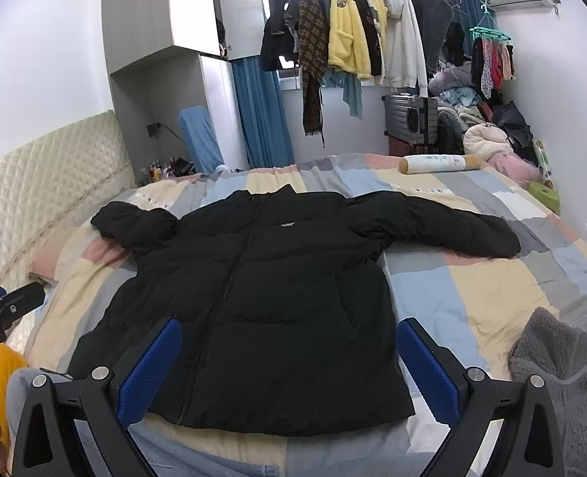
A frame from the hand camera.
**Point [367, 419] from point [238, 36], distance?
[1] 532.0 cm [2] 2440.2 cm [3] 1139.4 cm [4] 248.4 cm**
[4] 248.4 cm

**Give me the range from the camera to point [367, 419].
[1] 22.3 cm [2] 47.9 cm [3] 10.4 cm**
[1] 22.3 cm

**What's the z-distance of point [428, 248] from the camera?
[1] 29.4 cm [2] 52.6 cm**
[2] 52.6 cm

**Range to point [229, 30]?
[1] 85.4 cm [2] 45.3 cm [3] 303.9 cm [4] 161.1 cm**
[4] 161.1 cm

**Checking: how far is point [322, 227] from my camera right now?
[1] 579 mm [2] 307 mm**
[1] 579 mm

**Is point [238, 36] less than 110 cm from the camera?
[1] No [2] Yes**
[1] No

